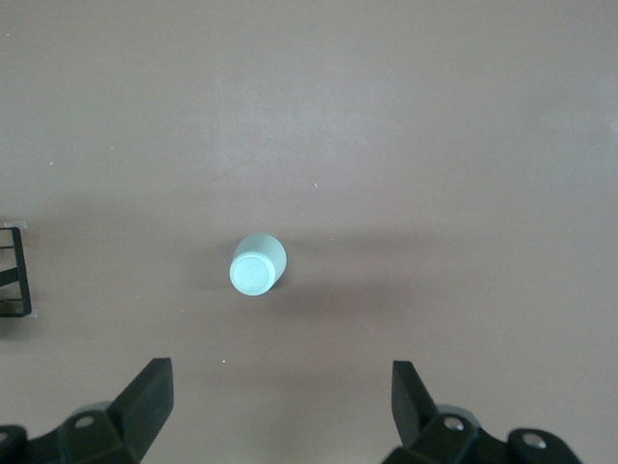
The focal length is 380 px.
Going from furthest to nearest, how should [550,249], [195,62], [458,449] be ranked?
[550,249] → [195,62] → [458,449]

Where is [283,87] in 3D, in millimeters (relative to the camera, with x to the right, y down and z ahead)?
(-38, -196, 502)

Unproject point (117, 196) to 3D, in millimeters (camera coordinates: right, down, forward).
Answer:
(-274, -52, 524)

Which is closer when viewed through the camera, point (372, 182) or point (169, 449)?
point (372, 182)

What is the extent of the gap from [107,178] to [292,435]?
1.552ft

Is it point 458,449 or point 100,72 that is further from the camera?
point 100,72

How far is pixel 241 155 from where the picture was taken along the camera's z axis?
1.691ft

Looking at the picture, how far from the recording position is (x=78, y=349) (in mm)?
559

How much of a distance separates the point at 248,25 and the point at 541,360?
0.641 m

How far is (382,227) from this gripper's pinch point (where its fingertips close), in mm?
391

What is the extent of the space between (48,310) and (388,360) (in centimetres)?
51.2

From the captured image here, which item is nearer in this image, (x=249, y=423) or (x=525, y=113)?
(x=525, y=113)

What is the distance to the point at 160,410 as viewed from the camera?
139 millimetres

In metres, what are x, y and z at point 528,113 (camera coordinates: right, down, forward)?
(0.298, -0.164, 0.508)

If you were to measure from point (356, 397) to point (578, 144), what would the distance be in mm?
486

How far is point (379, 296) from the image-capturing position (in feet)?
1.797

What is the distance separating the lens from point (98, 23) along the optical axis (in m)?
0.488

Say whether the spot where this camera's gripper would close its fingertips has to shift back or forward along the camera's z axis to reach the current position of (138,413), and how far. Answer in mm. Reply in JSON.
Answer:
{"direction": "back", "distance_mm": 44}

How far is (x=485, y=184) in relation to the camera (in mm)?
523

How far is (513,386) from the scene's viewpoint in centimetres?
57.1

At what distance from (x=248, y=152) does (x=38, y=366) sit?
458 millimetres

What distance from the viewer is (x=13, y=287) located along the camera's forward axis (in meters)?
0.537

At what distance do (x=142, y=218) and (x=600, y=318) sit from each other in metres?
0.689

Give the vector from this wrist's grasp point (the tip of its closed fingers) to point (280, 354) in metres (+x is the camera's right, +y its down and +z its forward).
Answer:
(-0.036, 0.122, 0.397)

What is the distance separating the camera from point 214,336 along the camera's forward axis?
557 millimetres

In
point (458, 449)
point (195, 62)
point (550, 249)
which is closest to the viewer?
point (458, 449)

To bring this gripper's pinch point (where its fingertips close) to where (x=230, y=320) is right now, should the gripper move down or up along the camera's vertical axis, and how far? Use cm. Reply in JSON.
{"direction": "down", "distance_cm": 6.9}
